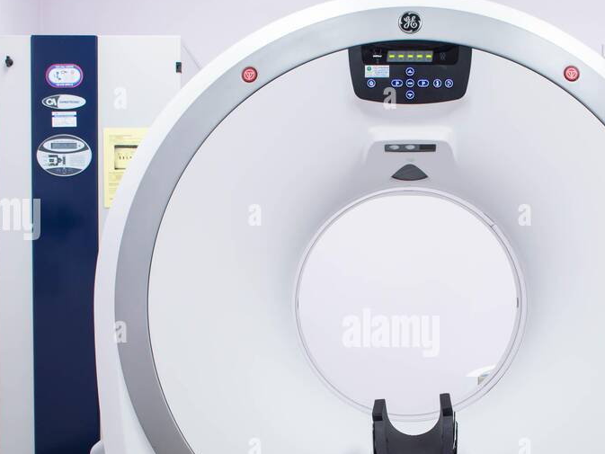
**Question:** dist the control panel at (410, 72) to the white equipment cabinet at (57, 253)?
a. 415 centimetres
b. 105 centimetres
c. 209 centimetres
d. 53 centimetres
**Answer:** c

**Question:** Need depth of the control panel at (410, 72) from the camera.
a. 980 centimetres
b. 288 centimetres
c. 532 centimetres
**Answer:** b

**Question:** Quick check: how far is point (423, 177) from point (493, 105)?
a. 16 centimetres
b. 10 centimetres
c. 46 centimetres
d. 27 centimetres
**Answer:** d

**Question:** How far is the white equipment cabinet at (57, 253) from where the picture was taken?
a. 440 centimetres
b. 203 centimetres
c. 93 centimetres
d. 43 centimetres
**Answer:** a

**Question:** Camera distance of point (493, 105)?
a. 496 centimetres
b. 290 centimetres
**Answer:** b

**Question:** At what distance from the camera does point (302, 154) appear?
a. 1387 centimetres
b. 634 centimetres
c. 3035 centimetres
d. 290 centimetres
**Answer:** d

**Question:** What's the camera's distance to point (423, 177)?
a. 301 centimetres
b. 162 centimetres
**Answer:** a

